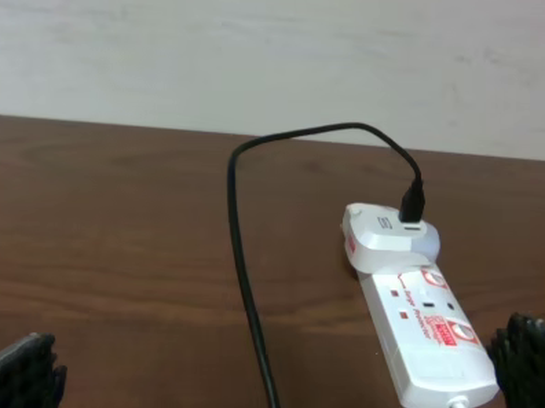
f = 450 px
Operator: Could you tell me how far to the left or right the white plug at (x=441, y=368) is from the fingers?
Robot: Right 108 millimeters.
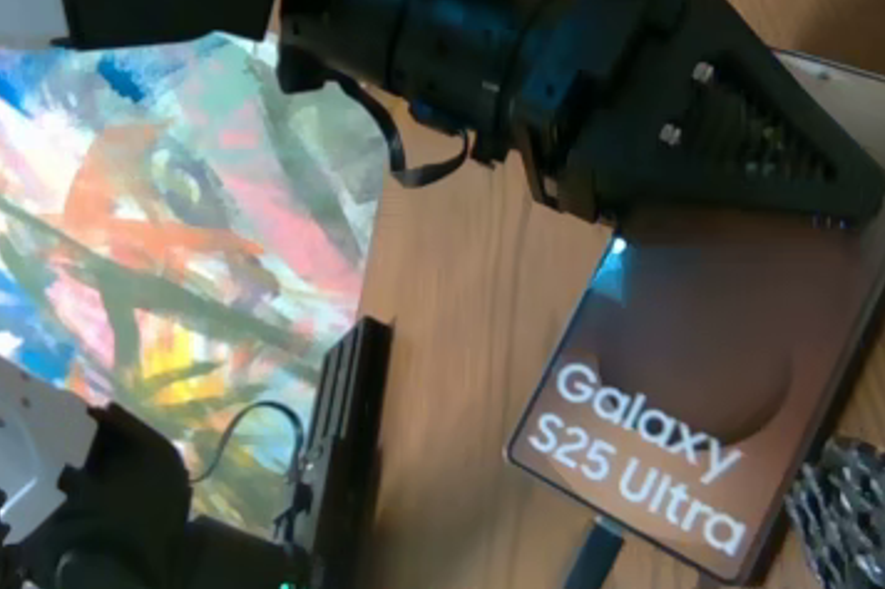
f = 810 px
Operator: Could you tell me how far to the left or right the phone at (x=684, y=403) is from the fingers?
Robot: Right 92 millimeters.
